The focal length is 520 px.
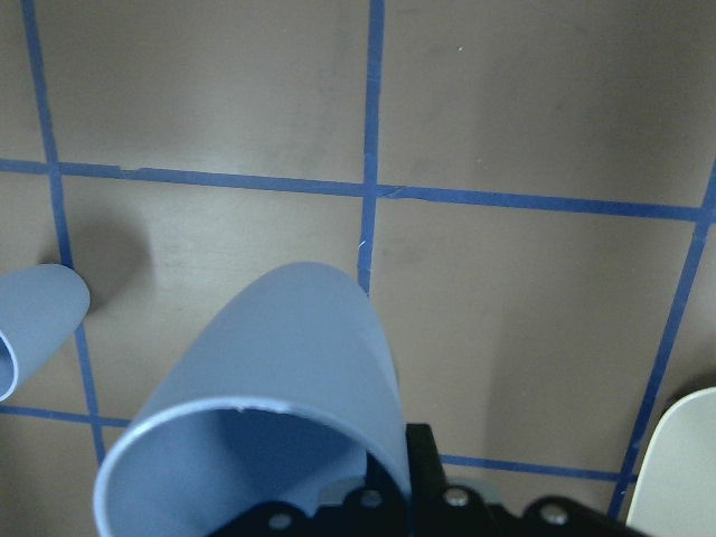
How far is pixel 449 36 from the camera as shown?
336 millimetres

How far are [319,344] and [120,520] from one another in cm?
6.5

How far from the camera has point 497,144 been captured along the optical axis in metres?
0.358

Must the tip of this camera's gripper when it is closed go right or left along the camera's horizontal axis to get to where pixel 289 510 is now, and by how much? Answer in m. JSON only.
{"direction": "left", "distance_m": 0.027}

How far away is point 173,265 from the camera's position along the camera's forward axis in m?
0.419

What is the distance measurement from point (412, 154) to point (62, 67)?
0.258m

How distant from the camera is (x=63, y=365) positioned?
46.8cm

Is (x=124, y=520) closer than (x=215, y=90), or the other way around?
(x=124, y=520)

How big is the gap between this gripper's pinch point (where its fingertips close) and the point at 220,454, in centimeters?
5.9

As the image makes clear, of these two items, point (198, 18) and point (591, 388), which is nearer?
point (198, 18)

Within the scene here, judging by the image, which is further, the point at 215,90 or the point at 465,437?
the point at 465,437

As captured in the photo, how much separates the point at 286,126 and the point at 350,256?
0.349ft

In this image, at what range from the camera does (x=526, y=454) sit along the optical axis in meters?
0.452

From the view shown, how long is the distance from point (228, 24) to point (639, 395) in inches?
16.41

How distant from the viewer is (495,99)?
347mm

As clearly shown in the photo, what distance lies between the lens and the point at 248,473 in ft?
0.568

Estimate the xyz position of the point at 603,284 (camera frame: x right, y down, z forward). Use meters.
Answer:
(0.181, 0.012, 0.387)

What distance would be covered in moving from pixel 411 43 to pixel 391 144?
6.7 cm

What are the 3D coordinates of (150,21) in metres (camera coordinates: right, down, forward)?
(-0.143, -0.168, 0.352)

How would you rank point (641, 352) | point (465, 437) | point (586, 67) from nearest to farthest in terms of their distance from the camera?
point (586, 67)
point (641, 352)
point (465, 437)

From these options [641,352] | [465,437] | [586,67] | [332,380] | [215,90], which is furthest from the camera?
[465,437]

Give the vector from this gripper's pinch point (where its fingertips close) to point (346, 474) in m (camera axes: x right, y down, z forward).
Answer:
(-0.016, 0.011, 0.012)

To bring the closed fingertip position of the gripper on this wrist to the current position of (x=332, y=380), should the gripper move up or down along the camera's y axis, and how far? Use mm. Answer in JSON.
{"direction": "up", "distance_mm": 31}

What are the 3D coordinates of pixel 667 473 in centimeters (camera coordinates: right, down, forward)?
(25.8, 17.3, 43.6)

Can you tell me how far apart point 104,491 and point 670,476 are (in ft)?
1.530

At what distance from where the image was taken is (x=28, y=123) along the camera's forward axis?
388mm

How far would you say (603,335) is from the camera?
402mm
